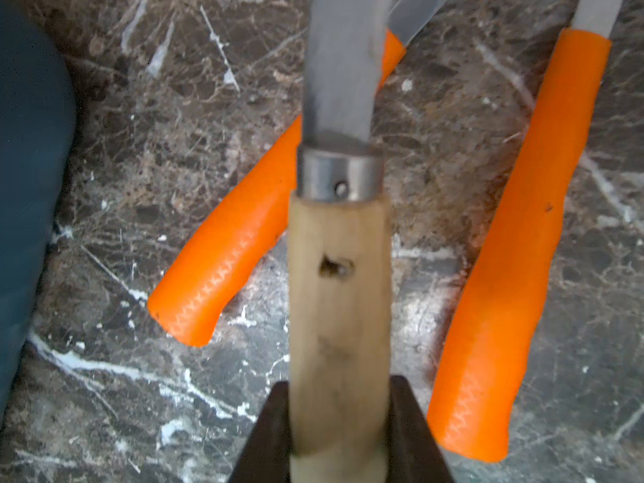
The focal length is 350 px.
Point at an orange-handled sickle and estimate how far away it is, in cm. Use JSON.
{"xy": [484, 359], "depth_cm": 12.6}
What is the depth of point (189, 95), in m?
0.153
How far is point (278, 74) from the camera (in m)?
0.143
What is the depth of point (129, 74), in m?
0.158
